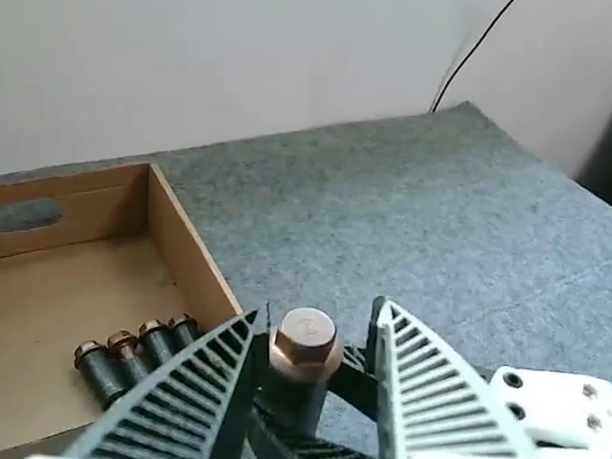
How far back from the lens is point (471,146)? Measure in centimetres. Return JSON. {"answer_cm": 67.0}
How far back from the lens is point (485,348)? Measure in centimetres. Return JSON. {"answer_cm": 40.9}
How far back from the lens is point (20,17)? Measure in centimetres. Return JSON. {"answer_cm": 37.5}
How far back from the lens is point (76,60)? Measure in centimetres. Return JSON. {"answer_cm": 41.7}
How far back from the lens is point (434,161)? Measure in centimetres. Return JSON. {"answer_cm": 61.8}
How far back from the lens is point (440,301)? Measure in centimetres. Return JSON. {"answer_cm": 43.7}
